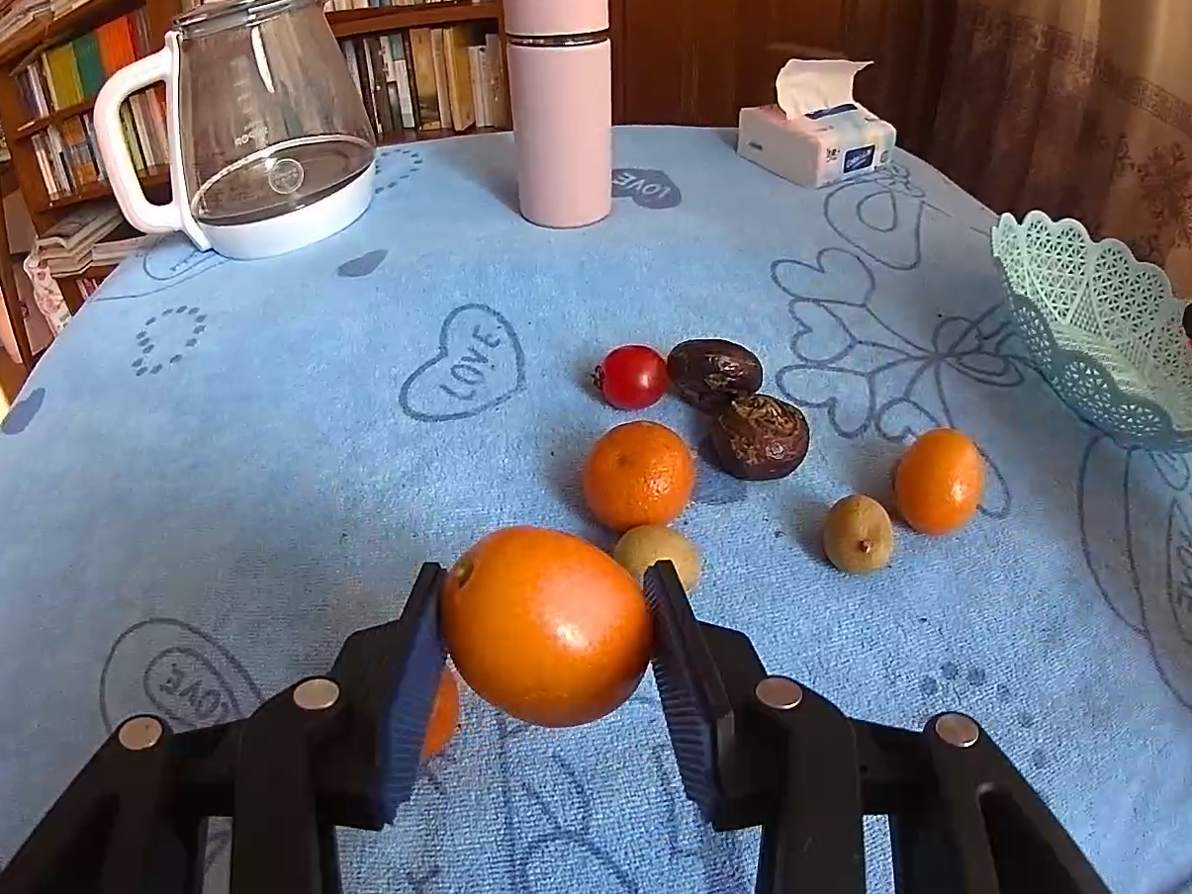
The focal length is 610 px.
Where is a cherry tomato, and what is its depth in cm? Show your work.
Position in the image: (633, 376)
Opposite edges: (596, 377), (668, 377)
Apparent size = 668 − 596 = 72 px
Physical size ≈ 3.1 cm
Distance = focal length × physical size / apparent size = 610 × 3.1 / 72 = 26.3 cm
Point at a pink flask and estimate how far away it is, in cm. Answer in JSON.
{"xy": [559, 107], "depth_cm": 34.0}
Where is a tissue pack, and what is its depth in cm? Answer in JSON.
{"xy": [816, 141], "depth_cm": 41.5}
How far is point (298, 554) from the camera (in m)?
0.21
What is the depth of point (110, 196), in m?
1.46
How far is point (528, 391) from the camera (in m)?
0.28
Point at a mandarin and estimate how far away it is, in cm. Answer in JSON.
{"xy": [638, 475], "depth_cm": 20.3}
